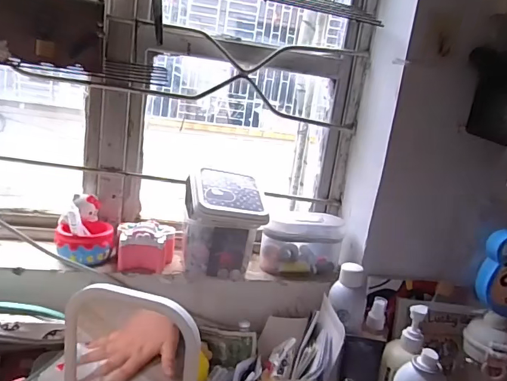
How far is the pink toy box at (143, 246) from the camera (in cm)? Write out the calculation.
Endpoints: (117, 246), (174, 246)
True span ≈ 9.1 cm
Apparent span = 174 − 117 = 57 px
Focal length ≈ 430 px
Distance from the camera = focal length × true span / apparent span = 430 × 9.1 / 57 = 68.6 cm
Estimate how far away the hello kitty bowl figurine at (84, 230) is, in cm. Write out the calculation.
Endpoints: (85, 194), (85, 265)
True span ≈ 11.2 cm
Apparent span = 265 − 194 = 71 px
Distance from the camera = focal length × true span / apparent span = 430 × 11.2 / 71 = 67.8 cm
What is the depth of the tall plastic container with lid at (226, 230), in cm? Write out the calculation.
Endpoints: (224, 170), (224, 278)
True span ≈ 17.4 cm
Apparent span = 278 − 170 = 108 px
Distance from the camera = focal length × true span / apparent span = 430 × 17.4 / 108 = 69.3 cm
